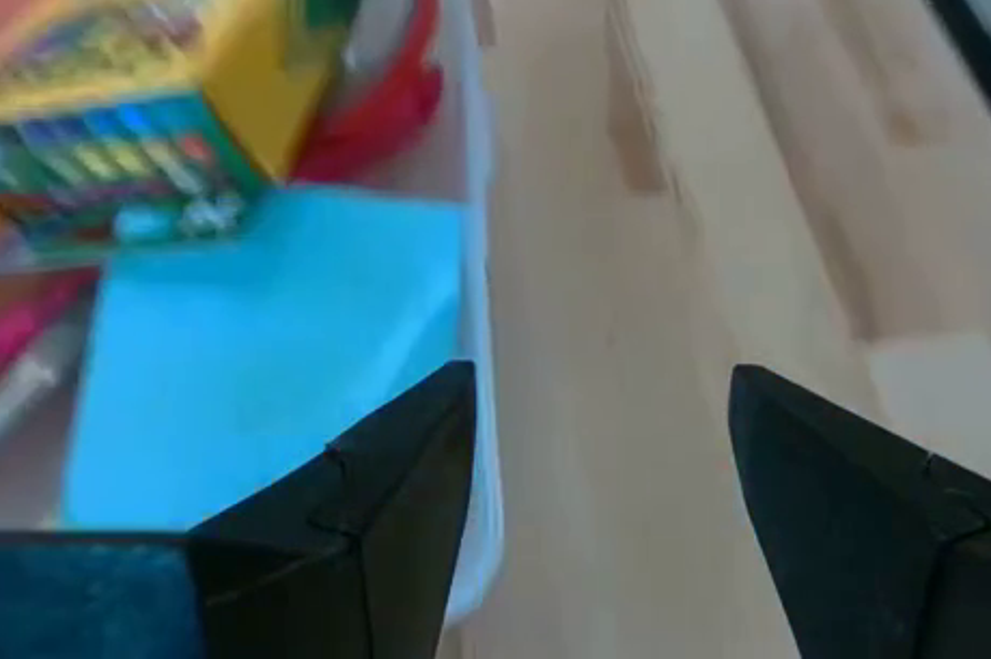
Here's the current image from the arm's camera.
Input: need to line the fingers up with the light-blue notepad seen at (268, 332), which way, left or right?
Options: left | right
Output: left
Input: 3 cm forward along the gripper axis — would that still leave it short of the light-blue notepad seen at (268, 332)?
Options: Yes | No
Output: Yes
